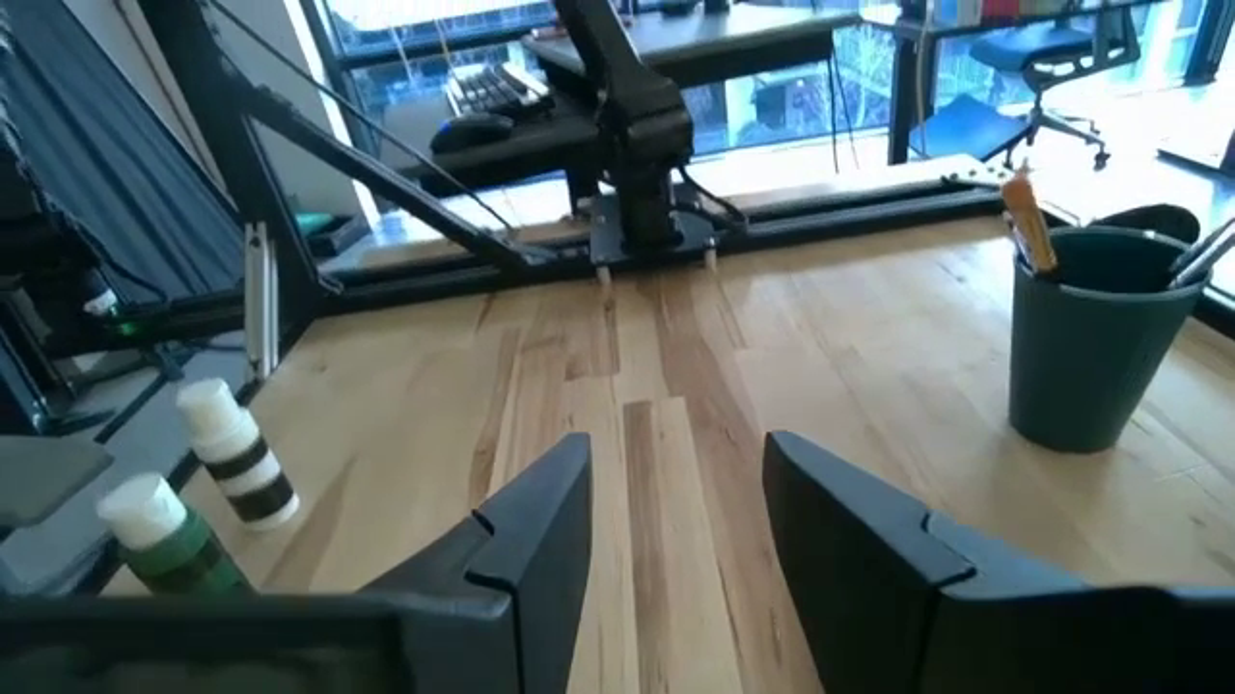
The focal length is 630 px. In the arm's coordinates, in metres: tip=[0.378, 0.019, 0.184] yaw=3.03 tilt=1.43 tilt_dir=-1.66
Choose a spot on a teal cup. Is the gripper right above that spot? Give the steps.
Teal cup: at (1100, 317)
Spot straight below the gripper: below the image
Gap right in the image: about 0.199 m
Gap up in the image: about 0.176 m
Image right, in the arm's axes = (cos(yaw), sin(yaw)) = (cos(3.03), sin(3.03)) = (-0.994, 0.111)
Image up, in the arm's axes = (-sin(yaw), cos(yaw)) = (-0.111, -0.994)
Move = gap right * image right + gap up * image up = 0.199 * (-0.994, 0.111) + 0.176 * (-0.111, -0.994) = (-0.217, -0.153) m
Target = tip + move = (0.378, 0.019) + (-0.217, -0.153) = (0.161, -0.134) m
Distance to move = sqrt((-0.217)^2 + (-0.153)^2) = 0.266 m
Lined up (within 0.02 m)? 0.266 >= 0.02, so no
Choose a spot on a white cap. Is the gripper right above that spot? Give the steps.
White cap: at (143, 511)
Spot straight below the gripper: below the image
Gap right in the image: about -0.244 m
Gap up in the image: about 0.118 m
Image right, in the arm's axes = (cos(yaw), sin(yaw)) = (cos(3.03), sin(3.03)) = (-0.994, 0.111)
Image up, in the arm's axes = (-sin(yaw), cos(yaw)) = (-0.111, -0.994)
Move = gap right * image right + gap up * image up = -0.244 * (-0.994, 0.111) + 0.118 * (-0.111, -0.994) = (0.229, -0.144) m
Target = tip + move = (0.378, 0.019) + (0.229, -0.144) = (0.607, -0.125) m
Distance to move = sqrt(0.229^2 + (-0.144)^2) = 0.271 m
Lined up (within 0.02 m)? 0.271 >= 0.02, so no
